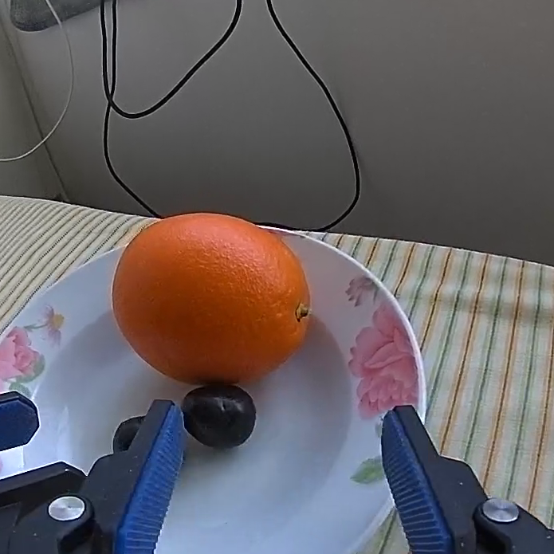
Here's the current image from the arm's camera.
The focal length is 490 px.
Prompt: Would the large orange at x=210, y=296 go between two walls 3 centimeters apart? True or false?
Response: false

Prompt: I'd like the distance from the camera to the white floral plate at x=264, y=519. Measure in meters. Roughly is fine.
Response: 0.14

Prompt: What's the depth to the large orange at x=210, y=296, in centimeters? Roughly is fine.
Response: 16

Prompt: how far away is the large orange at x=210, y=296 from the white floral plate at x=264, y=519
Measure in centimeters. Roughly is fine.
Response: 7

